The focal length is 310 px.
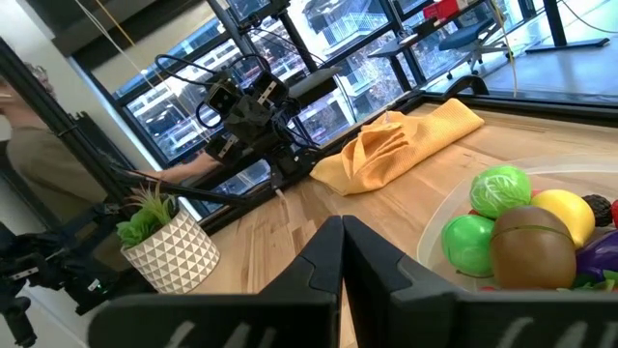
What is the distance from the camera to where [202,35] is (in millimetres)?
3586

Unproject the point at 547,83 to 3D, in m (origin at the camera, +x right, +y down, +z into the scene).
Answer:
(1.975, -0.795, 2.660)

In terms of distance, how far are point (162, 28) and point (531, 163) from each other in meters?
4.07

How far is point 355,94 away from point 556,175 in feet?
12.05

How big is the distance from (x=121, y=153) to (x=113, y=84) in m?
0.78

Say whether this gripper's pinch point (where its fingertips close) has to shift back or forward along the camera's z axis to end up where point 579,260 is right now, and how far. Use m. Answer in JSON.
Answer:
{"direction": "forward", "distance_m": 0.104}

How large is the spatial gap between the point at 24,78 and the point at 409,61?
3644 millimetres

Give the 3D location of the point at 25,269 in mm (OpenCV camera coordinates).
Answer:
(-589, 187, 634)

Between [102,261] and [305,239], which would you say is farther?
[102,261]

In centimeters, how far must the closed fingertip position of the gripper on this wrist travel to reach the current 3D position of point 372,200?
40.7

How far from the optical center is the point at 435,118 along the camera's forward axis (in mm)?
544

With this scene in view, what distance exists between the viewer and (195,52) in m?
3.62

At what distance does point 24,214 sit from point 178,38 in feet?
7.51

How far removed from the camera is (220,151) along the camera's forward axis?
0.58 m

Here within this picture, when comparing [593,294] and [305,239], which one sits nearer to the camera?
[593,294]

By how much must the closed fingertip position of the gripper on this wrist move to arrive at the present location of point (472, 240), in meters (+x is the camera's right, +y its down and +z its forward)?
(0.120, 0.034, 0.152)

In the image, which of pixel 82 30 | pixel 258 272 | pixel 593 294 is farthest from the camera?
pixel 82 30

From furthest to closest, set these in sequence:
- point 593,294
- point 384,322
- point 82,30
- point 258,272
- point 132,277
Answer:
1. point 82,30
2. point 132,277
3. point 258,272
4. point 384,322
5. point 593,294

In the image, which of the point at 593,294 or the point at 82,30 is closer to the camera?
the point at 593,294

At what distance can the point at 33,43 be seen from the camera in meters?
3.24

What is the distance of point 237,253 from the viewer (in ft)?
2.00

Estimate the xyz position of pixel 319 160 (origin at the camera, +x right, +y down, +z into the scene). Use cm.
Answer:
(0.8, -4.0, 78.9)

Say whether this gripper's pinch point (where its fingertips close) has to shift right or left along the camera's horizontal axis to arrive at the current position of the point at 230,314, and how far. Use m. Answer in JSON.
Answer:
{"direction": "left", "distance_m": 0.020}

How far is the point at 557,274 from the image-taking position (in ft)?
0.65

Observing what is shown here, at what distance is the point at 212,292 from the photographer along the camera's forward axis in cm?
52.9

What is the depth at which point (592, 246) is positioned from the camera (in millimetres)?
219

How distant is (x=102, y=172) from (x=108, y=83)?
3.58 m
